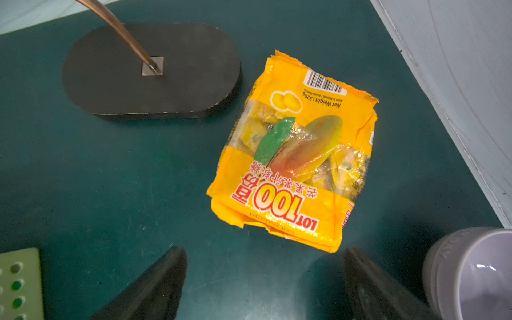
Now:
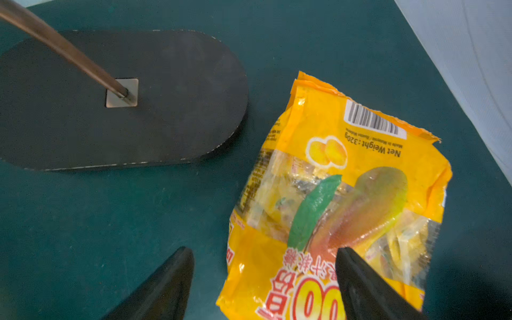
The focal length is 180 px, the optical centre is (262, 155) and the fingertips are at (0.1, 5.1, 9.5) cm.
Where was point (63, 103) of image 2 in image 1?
[115, 72]
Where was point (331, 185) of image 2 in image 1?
[287, 123]
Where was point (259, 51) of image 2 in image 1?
[252, 38]
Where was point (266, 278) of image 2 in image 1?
[238, 176]
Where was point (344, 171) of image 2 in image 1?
[298, 115]
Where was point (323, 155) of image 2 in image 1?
[282, 103]
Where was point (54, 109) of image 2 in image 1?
[109, 76]
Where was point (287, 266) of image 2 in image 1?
[253, 172]
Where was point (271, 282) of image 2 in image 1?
[241, 179]
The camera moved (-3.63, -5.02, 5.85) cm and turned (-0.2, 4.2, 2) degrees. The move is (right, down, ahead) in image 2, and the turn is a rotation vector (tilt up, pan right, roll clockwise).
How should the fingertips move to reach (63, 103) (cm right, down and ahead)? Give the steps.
Same point in image 1: (115, 72)
Lens distortion: small, but non-square pixels can throw off triangulation
Estimated depth ≈ 15.2 cm
Right of the camera ≈ -16.9 cm
Down from the camera ≈ -4.1 cm
From the fingertips = (right, down, depth) - fingertips = (-16.9, -4.1, 15.2) - (0.1, 5.1, 9.5) = (-17.0, -9.2, 5.7) cm
If I closed now, would that point be between the fingertips? no
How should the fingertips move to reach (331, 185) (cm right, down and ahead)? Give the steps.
Same point in image 1: (287, 123)
Lens distortion: small, but non-square pixels can throw off triangulation
Estimated depth ≈ 12.6 cm
Right of the camera ≈ 4.9 cm
Down from the camera ≈ 1.9 cm
From the fingertips = (right, down, depth) - fingertips = (4.9, 1.9, 12.6) - (0.1, 5.1, 9.5) = (4.8, -3.2, 3.1) cm
If I closed now, would that point be between the fingertips? no
